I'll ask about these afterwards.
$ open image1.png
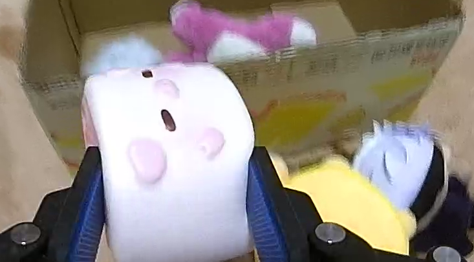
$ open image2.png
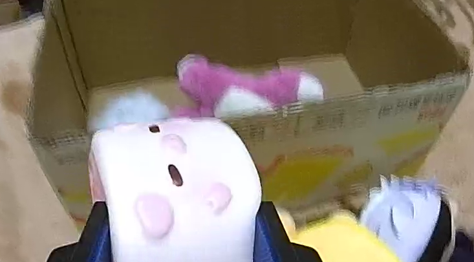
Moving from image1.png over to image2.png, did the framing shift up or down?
up

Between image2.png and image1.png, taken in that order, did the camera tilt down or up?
down

